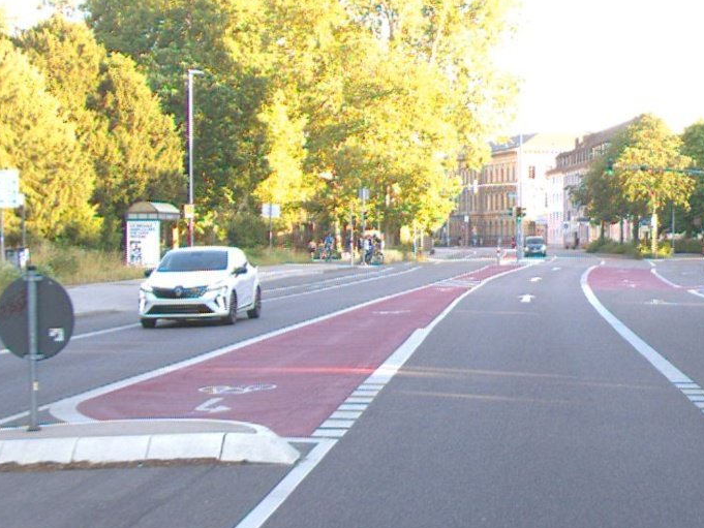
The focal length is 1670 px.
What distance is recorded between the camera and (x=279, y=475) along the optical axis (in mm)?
11123

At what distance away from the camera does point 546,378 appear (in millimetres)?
18763

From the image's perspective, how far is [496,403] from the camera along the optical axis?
16.0 metres

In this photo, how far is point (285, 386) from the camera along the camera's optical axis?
58.8 ft

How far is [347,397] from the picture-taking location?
16.5 metres

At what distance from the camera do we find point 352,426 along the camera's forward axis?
1402 centimetres

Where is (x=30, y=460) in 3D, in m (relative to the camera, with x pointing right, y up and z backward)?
(-2.16, -1.27, -11.81)

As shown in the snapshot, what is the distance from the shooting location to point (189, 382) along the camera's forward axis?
1905 cm

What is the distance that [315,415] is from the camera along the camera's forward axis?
48.6ft

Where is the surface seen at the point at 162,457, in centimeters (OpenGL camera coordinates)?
(-127, -125, -1170)

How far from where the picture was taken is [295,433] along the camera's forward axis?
1348 centimetres

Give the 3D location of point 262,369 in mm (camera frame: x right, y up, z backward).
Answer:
(-1081, -1229, -20872)
